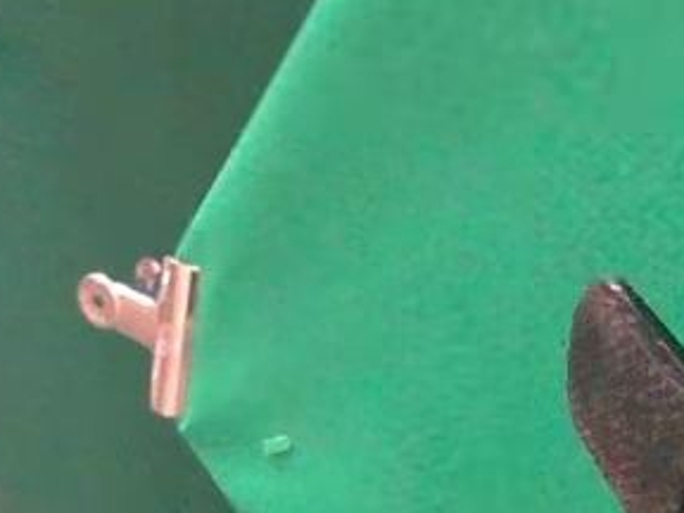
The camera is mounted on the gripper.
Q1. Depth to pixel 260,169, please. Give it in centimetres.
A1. 37.5 cm.

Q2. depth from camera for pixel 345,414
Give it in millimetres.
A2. 382 mm.

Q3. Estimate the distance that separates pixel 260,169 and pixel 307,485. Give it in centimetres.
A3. 12.5 cm.

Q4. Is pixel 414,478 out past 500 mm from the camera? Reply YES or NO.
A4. NO.

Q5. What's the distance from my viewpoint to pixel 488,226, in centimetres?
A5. 32.2 cm.

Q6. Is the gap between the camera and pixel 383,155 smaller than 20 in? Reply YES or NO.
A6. YES.

